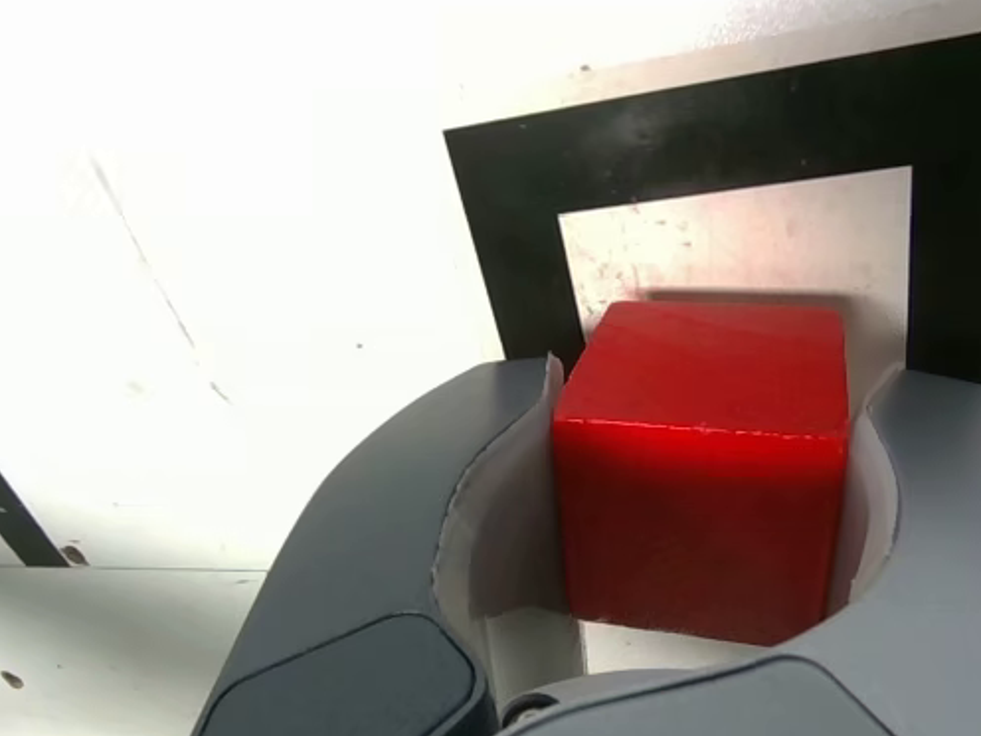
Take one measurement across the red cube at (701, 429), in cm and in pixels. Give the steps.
Physical size ≈ 6.0 cm
Endpoints: (684, 632), (713, 297)
Size in pixels = √((713 − 684)² + (632 − 297)²) = 336 px
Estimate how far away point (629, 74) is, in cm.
12.8
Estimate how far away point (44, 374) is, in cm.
20.1
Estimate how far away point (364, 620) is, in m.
0.076
